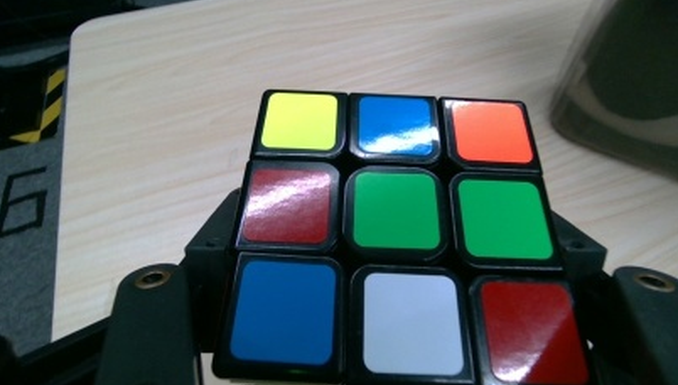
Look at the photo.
- camera to the spot at pixel (x=39, y=32) distance pls
1) 1299 millimetres 2) 873 millimetres
- 1)
- What's the distance between the cube at pixel (x=395, y=233) and the spot at pixel (x=533, y=127)?
1) 248 millimetres 2) 540 millimetres 3) 1176 millimetres
- 1)
- Say which is more distant from the camera: the spot at pixel (x=9, y=81) or the spot at pixel (x=215, y=301).
1) the spot at pixel (x=215, y=301) 2) the spot at pixel (x=9, y=81)
- 2)
- For this image, determine the depth of the cube at pixel (x=395, y=233).
1) 69 millimetres 2) 34 millimetres
- 1)
